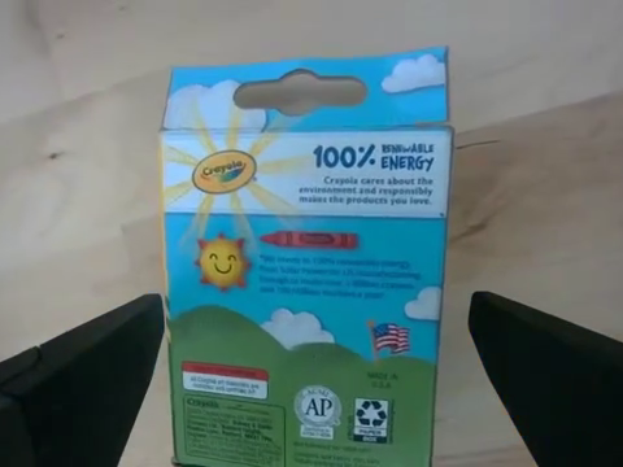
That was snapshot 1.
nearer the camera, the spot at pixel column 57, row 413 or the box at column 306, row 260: The spot at pixel column 57, row 413.
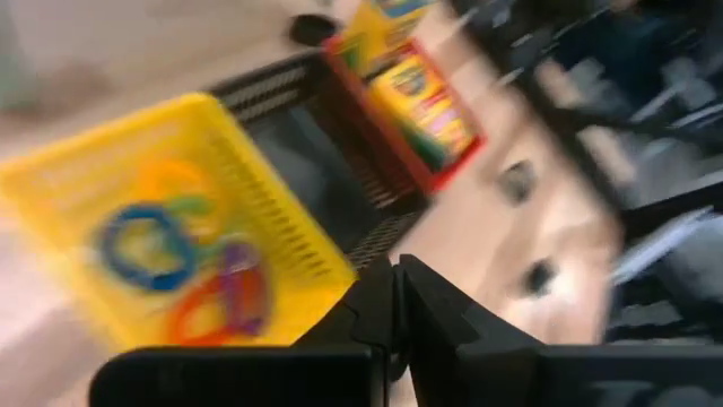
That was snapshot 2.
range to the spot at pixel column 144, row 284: 20.9 cm.
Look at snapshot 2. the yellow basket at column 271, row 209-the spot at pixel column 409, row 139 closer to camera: The yellow basket at column 271, row 209.
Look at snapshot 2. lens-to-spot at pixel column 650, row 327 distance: 65.2 cm.
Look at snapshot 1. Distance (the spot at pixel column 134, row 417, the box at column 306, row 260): 5.1 cm.
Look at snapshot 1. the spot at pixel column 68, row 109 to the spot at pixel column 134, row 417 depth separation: 5.2 cm.
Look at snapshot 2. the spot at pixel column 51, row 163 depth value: 16.9 cm.
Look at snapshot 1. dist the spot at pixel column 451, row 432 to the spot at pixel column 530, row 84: 11.3 cm.
